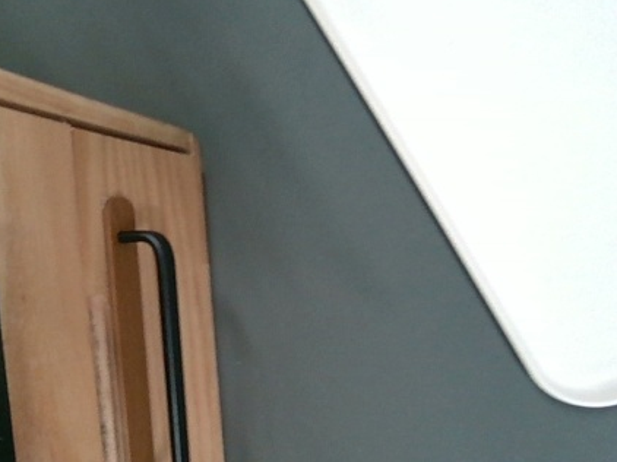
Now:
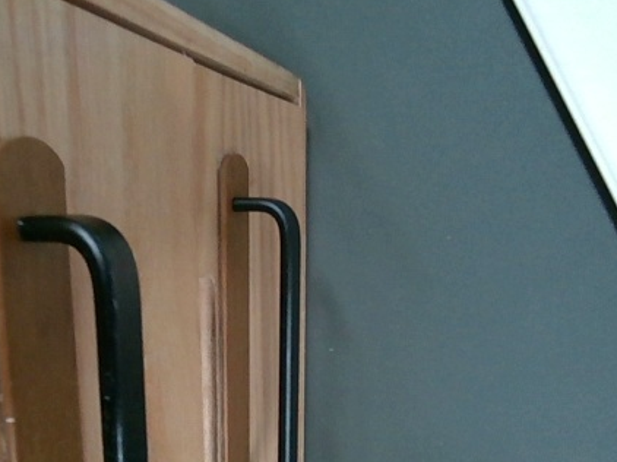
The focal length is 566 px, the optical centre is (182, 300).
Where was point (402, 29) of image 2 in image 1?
[268, 89]
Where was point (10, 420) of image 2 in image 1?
out of view
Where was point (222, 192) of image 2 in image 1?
[108, 227]
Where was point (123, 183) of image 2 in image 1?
[5, 221]
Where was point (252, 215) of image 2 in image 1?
[140, 246]
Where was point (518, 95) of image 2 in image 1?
[360, 137]
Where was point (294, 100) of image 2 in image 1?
[185, 150]
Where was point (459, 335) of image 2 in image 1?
[339, 340]
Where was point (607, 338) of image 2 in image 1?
[451, 333]
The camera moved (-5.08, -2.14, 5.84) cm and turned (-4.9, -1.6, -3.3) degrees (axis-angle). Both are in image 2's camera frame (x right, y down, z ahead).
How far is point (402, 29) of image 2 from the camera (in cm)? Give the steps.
In image 1: (268, 89)
Lens distortion: small
Corrected for the turn = (268, 89) rotated by (4.9, 1.6, 3.3) degrees = (302, 37)
Shift in x = 302 - 402 = -100 px
Pixels from centre = 302 - 182 = 120 px
Depth = (focal length * move right - pixels from centre * move ahead) / shift = (566 * (-5.08) - 120 * 5.84) / (-100) = (-2875.28 - 700.8) / (-100) = -3576.08 / (-100) = 35.8 cm
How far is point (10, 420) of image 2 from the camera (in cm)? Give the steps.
In image 1: out of view, so can't triangulate
Depth: about 15.5 cm
